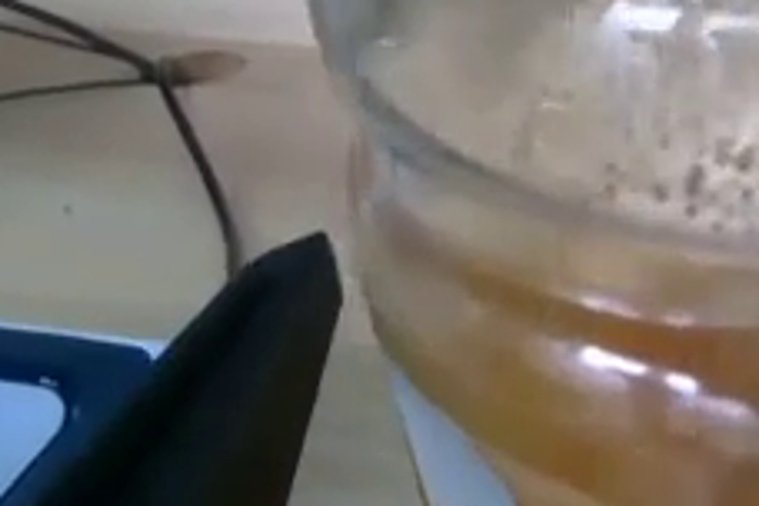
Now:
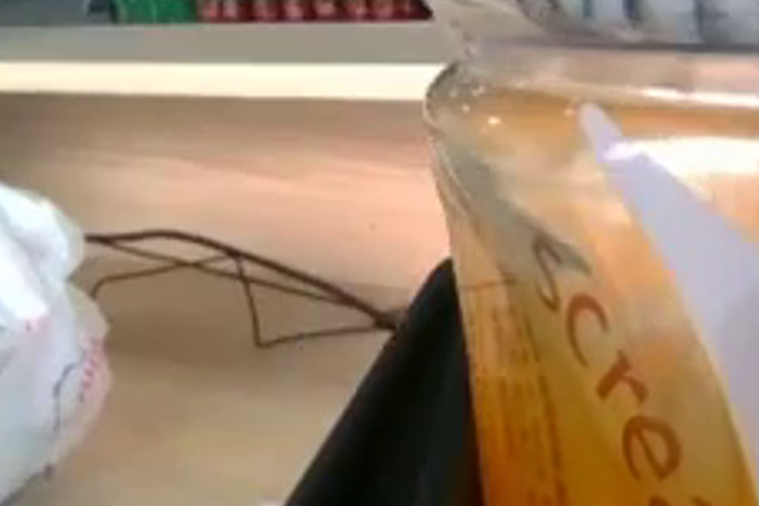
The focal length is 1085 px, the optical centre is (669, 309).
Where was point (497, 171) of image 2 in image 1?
moved
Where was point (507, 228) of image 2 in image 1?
moved
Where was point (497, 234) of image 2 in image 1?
moved
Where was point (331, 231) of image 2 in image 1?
out of view
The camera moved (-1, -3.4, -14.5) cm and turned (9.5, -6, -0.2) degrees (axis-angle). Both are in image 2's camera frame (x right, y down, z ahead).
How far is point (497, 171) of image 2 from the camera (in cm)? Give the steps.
Match in image 1: it moved, so can't triangulate
Depth ≈ 8.0 cm
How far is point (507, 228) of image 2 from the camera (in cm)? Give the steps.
Match in image 1: it moved, so can't triangulate
Depth ≈ 8.2 cm
